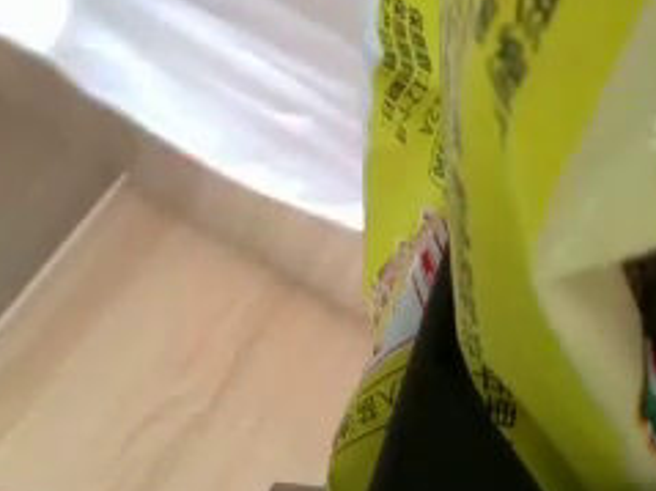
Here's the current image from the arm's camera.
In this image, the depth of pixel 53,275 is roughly 74.4 centimeters.
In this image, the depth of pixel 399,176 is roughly 11.7 centimeters.
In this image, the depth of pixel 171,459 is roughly 72.9 centimeters.
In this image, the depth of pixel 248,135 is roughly 40.3 centimeters.
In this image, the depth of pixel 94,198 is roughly 75.2 centimeters.
